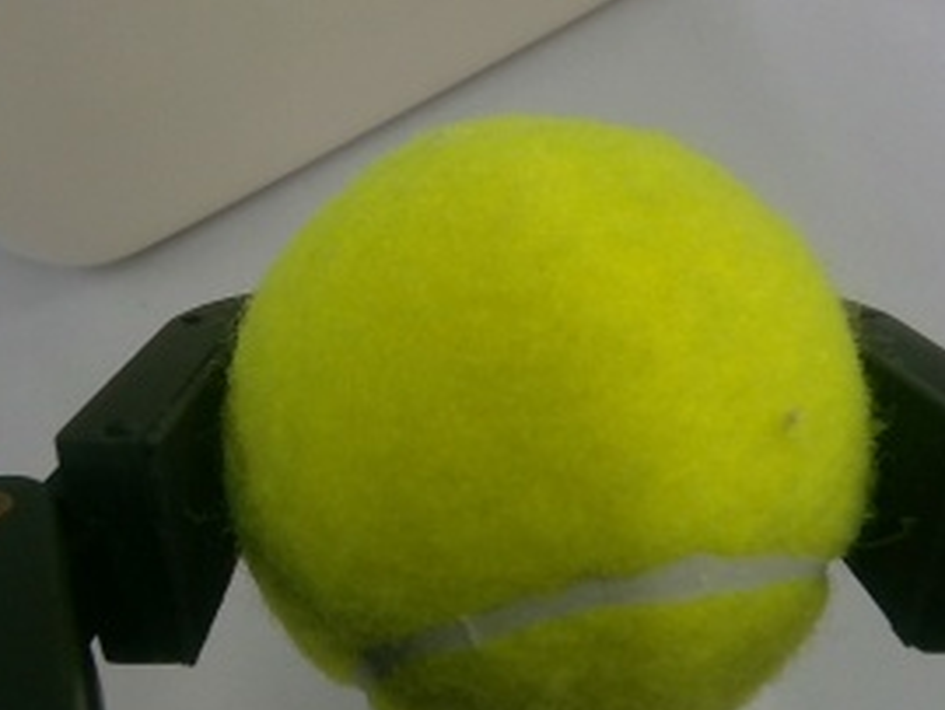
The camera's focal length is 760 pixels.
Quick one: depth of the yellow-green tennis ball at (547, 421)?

Roughly 6.6 cm.

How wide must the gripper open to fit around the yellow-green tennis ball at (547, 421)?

Approximately 6.3 cm.

